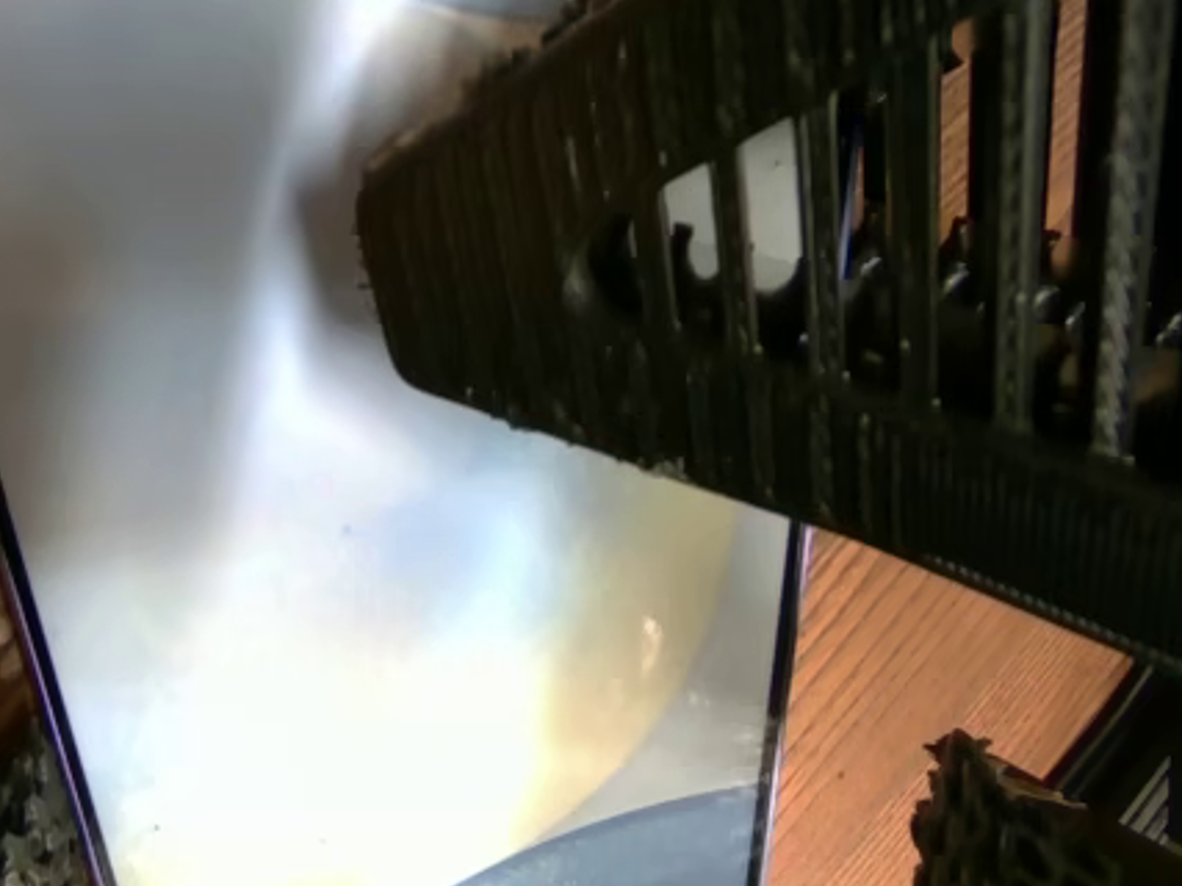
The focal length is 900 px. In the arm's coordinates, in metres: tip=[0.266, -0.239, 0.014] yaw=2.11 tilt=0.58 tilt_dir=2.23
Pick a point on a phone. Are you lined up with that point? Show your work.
Phone: pixel (408, 635)
Spot straight below the gripper: (389, 663)
Gap right in the picture: about 0.003 m
Gap up in the picture: about 0.003 m
Picture right, in the arm's axes = (cos(yaw), sin(yaw)) = (cos(2.11), sin(2.11)) = (-0.513, 0.858)
Picture up, in the arm's axes = (-sin(yaw), cos(yaw)) = (-0.858, -0.513)
Move = gap right * picture right + gap up * picture up = 0.003 * (-0.513, 0.858) + 0.003 * (-0.858, -0.513) = (-0.004, 0.001) m
Goal = tip + move = (0.266, -0.239) + (-0.004, 0.001) = (0.262, -0.238) m
Length of the move = sqrt((-0.004)^2 + 0.001^2) = 0.004 m
Lined up (within 0.02 m)? 0.004 < 0.02, so yes
